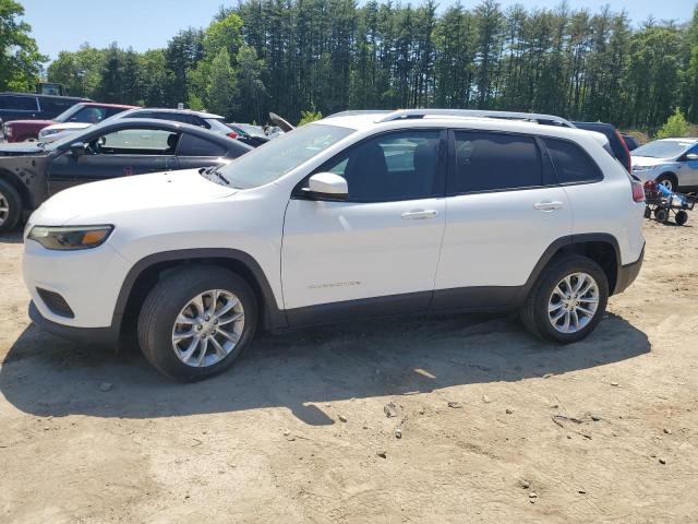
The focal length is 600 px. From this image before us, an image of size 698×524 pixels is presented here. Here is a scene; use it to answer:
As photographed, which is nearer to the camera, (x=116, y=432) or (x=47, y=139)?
(x=116, y=432)

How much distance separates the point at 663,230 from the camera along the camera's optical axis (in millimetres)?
10828

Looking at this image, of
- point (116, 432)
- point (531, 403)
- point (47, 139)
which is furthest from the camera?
point (47, 139)

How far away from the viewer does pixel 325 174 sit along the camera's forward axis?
3928 mm

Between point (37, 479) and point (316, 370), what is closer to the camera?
point (37, 479)

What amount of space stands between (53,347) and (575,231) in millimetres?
4030

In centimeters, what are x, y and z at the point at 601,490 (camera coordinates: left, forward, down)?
(-129, 309, 117)

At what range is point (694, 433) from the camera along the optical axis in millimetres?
3723

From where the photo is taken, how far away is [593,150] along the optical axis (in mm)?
4996

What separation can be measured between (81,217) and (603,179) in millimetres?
3976

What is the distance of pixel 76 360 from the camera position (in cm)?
413

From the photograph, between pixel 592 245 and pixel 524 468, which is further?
pixel 592 245

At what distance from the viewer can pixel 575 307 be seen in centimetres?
496

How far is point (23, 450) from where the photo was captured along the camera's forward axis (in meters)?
3.12

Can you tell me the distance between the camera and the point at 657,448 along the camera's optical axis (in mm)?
3529

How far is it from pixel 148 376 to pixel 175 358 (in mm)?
359

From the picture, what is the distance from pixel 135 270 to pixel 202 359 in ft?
2.36

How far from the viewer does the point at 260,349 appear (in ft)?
14.8

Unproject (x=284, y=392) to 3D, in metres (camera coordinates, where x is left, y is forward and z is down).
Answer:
(0.42, 3.89, 0.84)

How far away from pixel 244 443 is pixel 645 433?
2.41 metres

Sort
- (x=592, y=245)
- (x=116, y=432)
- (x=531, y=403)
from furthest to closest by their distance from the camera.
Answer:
1. (x=592, y=245)
2. (x=531, y=403)
3. (x=116, y=432)

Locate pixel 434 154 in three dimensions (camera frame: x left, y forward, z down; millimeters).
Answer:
(-631, 4441, -792)

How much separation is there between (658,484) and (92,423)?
3.10 metres
